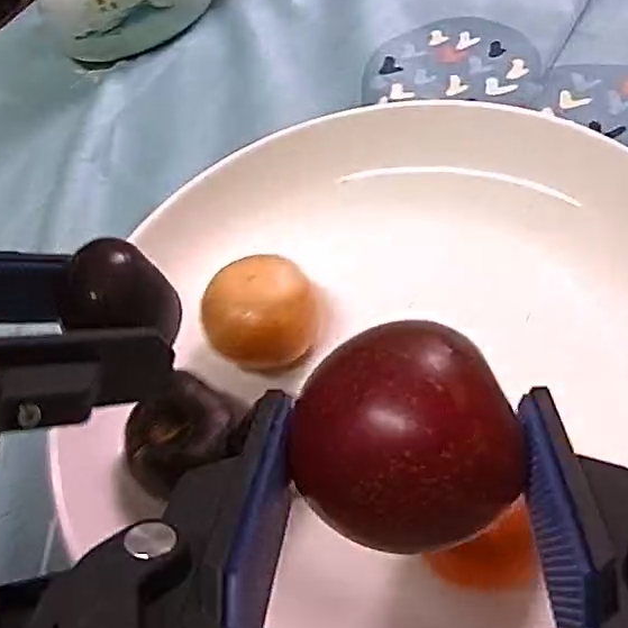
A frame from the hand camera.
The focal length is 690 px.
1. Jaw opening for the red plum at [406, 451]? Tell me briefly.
From the image, the width of the red plum at [406, 451] is estimated at 3.6 cm.
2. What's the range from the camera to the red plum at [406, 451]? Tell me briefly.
From where the picture was taken, the red plum at [406, 451] is about 9.9 cm away.
